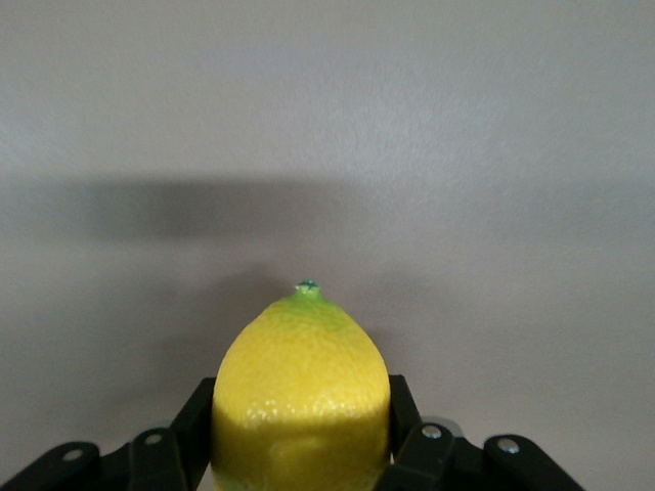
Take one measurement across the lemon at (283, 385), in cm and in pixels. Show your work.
Actual size ≈ 5.6 cm
Opposite edges: (215, 385), (388, 385)
Apparent size = 388 - 215 = 173 px
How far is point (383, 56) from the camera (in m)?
0.19
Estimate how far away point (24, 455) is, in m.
0.21
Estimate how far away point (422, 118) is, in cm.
19.3
